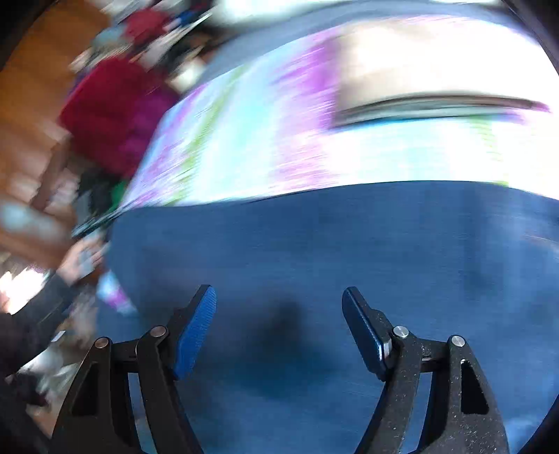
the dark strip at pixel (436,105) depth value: 14cm
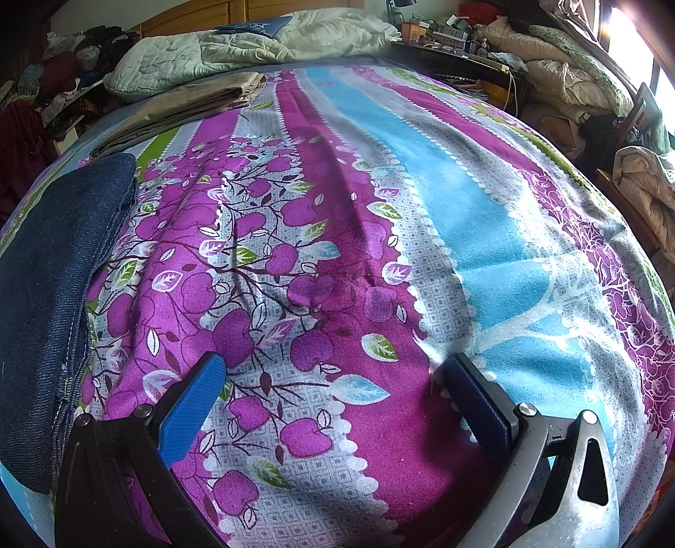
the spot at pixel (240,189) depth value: 16cm
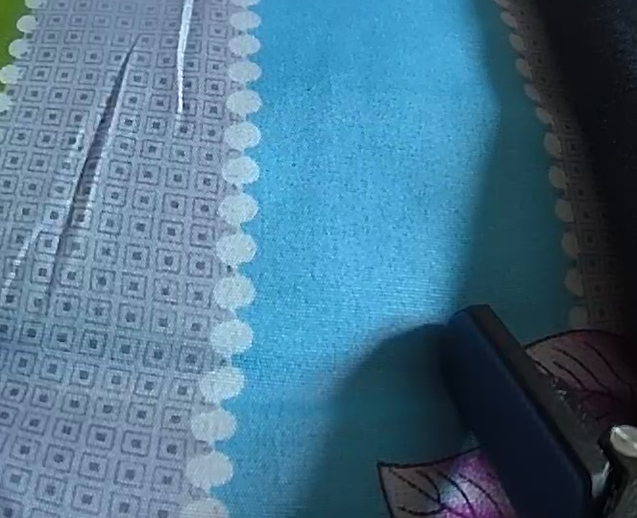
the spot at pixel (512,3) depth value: 16cm
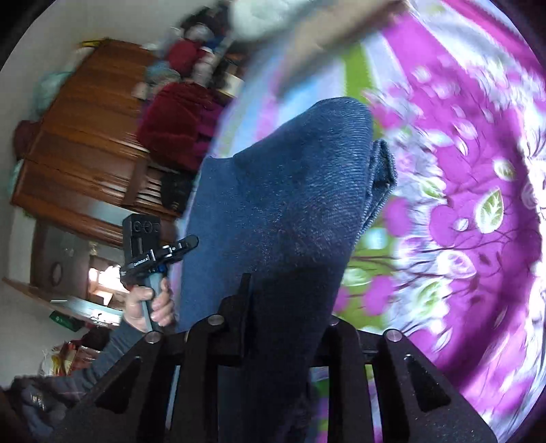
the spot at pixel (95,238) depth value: 124cm
